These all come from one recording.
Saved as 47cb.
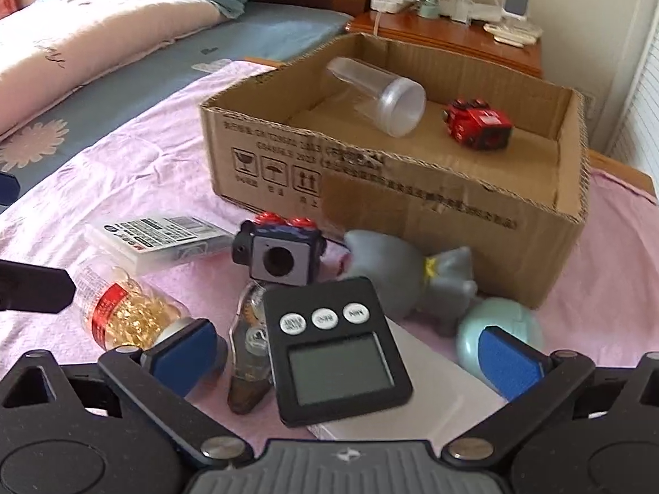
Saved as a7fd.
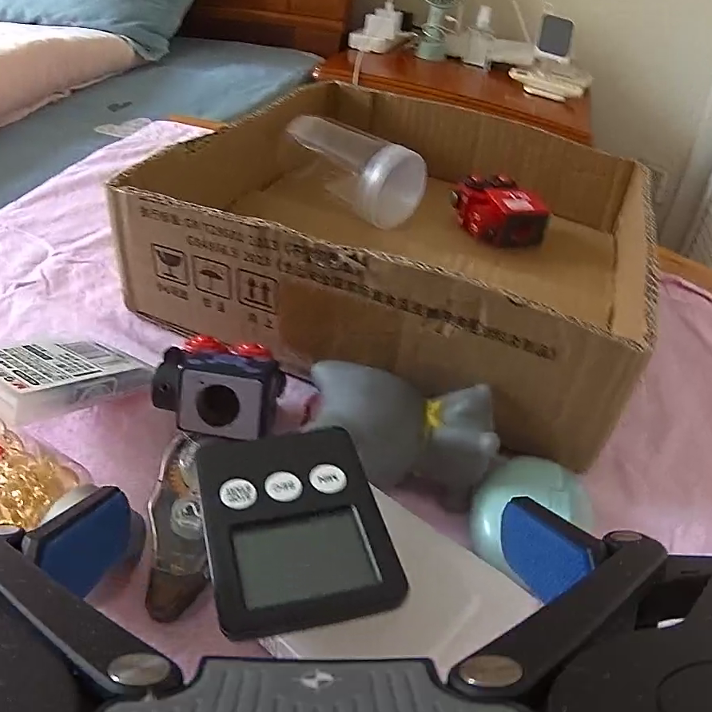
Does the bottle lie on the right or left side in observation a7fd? Right
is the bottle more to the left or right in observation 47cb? Right
